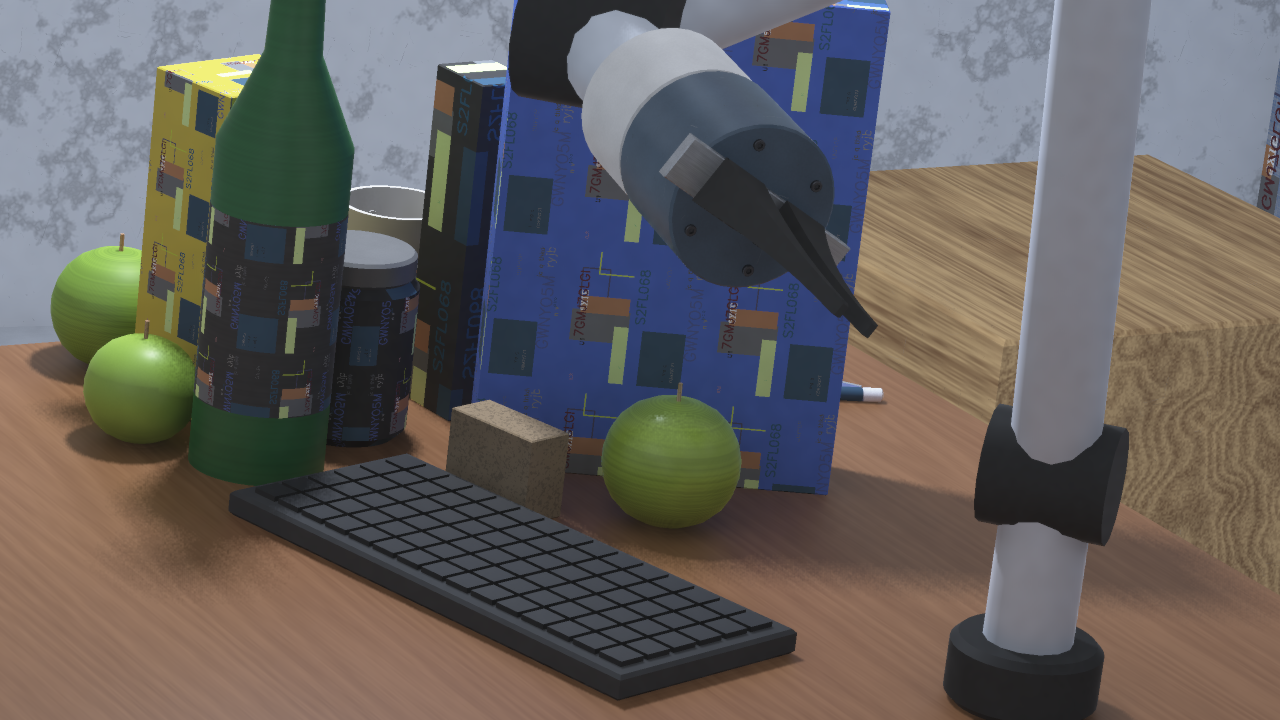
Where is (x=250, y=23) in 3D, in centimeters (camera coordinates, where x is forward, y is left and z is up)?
(575.2, 45.5, 39.3)

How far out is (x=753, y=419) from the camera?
277.9cm

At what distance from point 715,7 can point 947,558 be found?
2.071 feet

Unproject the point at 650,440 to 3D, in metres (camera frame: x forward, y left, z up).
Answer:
(2.680, -0.006, -0.044)

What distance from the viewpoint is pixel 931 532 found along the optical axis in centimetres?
275.8

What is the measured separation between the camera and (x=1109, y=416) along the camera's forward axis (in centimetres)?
396.5

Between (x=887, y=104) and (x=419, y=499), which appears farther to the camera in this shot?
(x=887, y=104)

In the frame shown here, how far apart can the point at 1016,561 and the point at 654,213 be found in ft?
1.741

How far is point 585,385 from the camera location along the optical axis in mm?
2767

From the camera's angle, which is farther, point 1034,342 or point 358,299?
point 358,299

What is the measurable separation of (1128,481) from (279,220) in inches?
58.01

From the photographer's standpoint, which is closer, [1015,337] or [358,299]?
[358,299]

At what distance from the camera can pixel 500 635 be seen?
252.0 cm

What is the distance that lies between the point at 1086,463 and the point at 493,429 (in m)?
0.387

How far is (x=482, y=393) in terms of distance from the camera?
2.765 metres

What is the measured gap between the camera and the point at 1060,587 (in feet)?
8.158

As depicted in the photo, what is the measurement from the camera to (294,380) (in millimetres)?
2693

